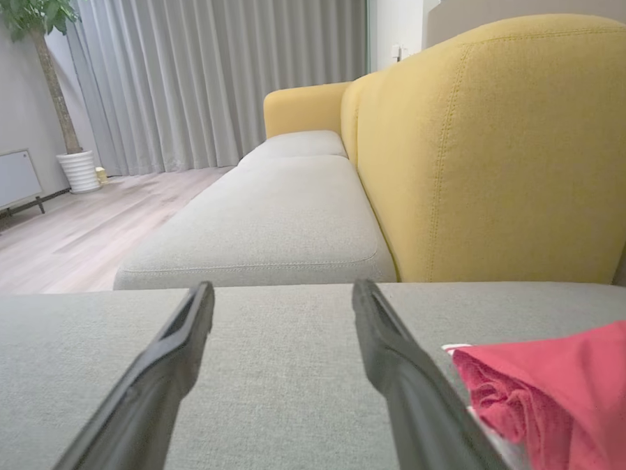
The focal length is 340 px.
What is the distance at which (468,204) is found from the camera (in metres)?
0.525

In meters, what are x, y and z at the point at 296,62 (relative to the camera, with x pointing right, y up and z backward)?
(-0.174, 1.706, -3.547)

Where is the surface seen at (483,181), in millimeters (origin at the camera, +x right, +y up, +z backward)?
(237, 74, -509)

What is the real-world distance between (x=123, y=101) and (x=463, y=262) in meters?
4.115

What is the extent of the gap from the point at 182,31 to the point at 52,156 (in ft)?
5.775

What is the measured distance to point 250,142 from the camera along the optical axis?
3815mm

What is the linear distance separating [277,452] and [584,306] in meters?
0.377

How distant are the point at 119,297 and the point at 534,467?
1.630ft

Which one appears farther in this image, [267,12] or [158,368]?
[267,12]

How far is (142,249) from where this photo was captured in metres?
0.702

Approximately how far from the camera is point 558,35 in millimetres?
465

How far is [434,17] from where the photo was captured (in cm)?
155.0

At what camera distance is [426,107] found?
547mm

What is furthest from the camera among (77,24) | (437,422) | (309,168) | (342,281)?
(77,24)

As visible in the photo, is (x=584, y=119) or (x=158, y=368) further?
(x=584, y=119)

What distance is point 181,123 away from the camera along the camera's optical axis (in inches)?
147.23

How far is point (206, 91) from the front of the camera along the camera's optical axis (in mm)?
3627

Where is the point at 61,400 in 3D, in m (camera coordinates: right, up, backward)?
(-0.226, -0.148, -0.273)

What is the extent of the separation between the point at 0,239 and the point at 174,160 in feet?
6.873

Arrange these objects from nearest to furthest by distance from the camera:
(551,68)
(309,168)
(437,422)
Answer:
(437,422)
(551,68)
(309,168)

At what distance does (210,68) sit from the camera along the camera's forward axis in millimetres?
3544

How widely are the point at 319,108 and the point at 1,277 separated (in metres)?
2.337
